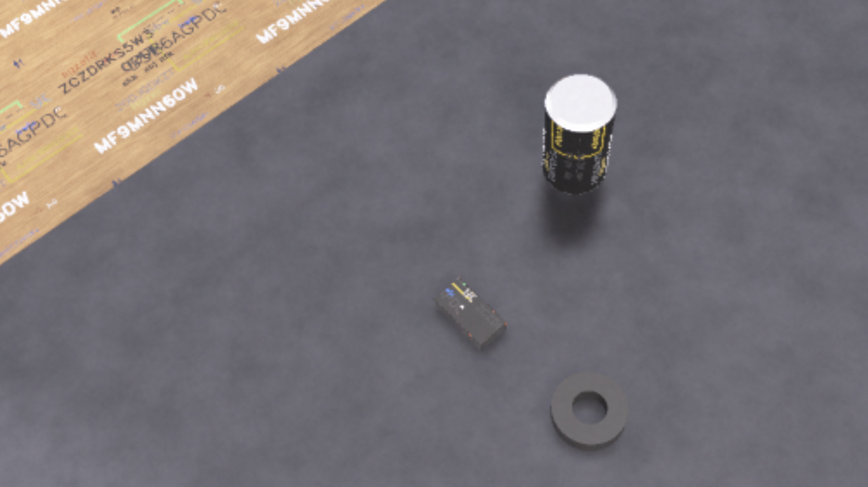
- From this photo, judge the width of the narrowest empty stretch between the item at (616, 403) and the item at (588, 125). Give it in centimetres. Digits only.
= 19.9
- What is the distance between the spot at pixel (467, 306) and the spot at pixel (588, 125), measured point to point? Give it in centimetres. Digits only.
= 20.6
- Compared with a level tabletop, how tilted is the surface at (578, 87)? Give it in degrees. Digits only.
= 0
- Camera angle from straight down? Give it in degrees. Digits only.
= 28
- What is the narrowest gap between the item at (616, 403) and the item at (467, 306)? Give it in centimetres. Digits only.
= 7.9
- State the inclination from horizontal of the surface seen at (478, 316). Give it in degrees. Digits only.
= 0
